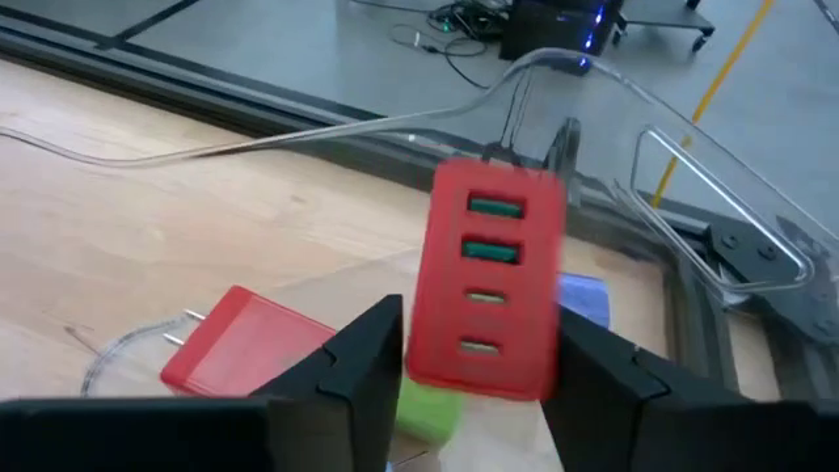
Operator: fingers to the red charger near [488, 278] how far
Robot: My estimate: 2.9 centimeters.
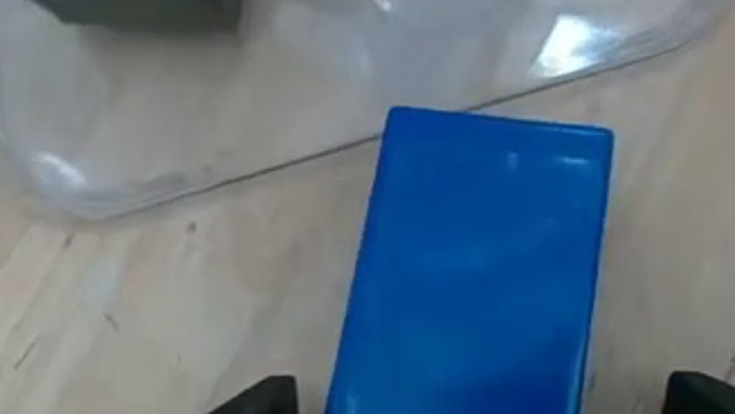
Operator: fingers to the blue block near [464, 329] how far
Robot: My estimate: 1.3 centimeters.
